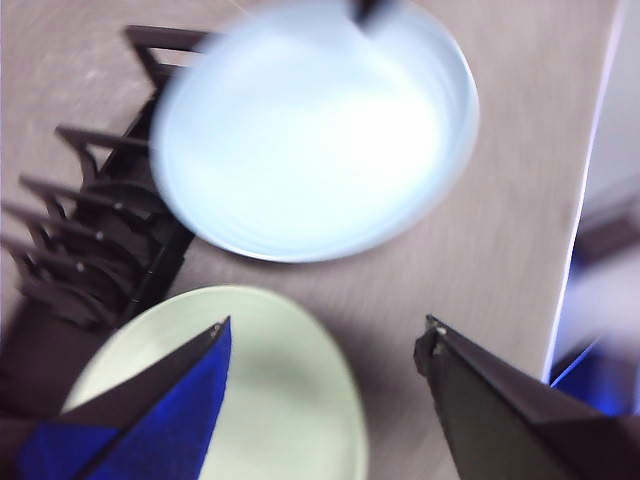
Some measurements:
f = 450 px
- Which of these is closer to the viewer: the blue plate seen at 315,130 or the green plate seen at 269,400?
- the green plate
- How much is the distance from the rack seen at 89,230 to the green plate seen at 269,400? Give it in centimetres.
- about 16.4 centimetres
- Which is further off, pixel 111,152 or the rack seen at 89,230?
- pixel 111,152
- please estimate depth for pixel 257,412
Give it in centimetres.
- about 29.6 centimetres
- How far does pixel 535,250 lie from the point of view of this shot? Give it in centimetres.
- about 29.5 centimetres
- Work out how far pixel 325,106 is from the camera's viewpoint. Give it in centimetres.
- about 34.7 centimetres
